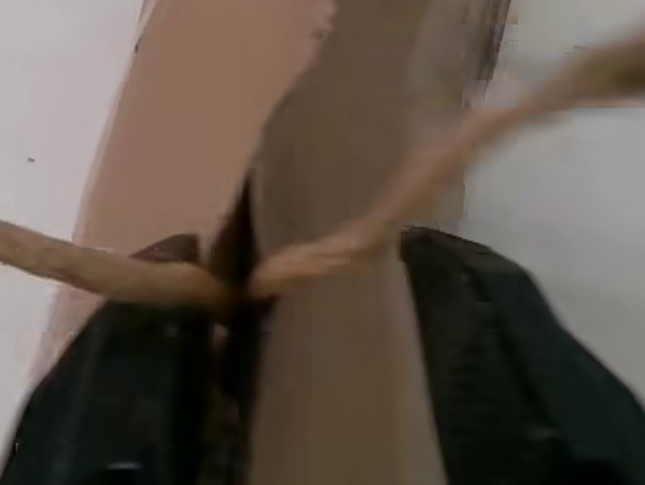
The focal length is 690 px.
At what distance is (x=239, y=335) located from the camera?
7.6 cm

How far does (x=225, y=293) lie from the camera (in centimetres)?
7.5

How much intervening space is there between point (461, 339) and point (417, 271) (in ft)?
0.033

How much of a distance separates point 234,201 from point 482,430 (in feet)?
0.115

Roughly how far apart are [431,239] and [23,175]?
153mm

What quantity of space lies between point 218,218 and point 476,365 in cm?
3.1

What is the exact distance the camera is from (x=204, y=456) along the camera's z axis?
0.241 ft

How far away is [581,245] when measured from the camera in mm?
204

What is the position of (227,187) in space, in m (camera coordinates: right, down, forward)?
(-0.011, -0.006, 0.078)

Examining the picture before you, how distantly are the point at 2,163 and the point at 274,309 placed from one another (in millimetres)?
156

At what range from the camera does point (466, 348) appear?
77mm

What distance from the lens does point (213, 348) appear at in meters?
0.075

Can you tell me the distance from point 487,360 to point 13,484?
1.85 inches

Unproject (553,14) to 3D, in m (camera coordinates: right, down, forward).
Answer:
(0.075, -0.074, 0.229)

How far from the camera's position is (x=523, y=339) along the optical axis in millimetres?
72

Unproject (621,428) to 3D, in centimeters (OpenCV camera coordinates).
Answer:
(2.7, 1.7, 6.8)

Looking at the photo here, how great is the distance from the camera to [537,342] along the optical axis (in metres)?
0.073

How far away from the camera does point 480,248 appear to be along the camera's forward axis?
0.087 meters
